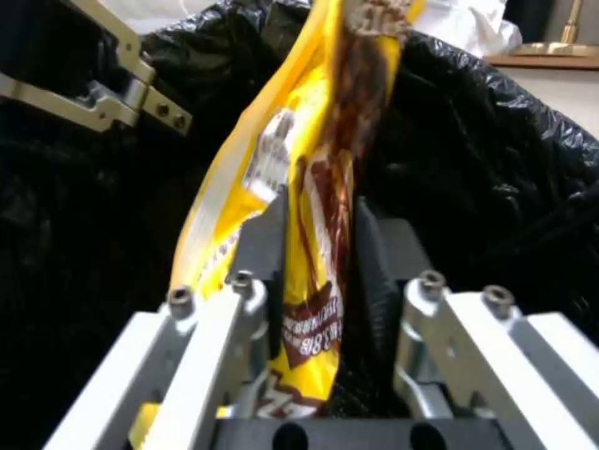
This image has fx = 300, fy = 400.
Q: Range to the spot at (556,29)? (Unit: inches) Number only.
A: 33.3
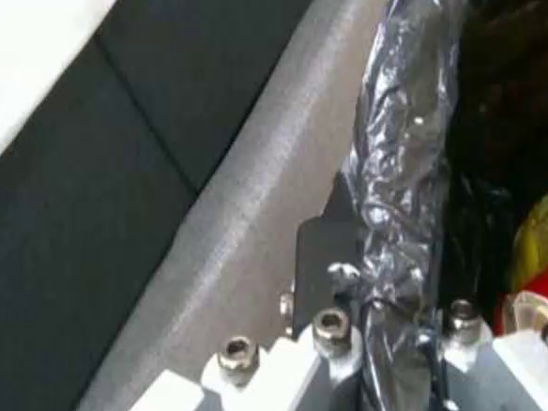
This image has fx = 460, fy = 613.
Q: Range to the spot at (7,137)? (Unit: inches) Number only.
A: 8.4
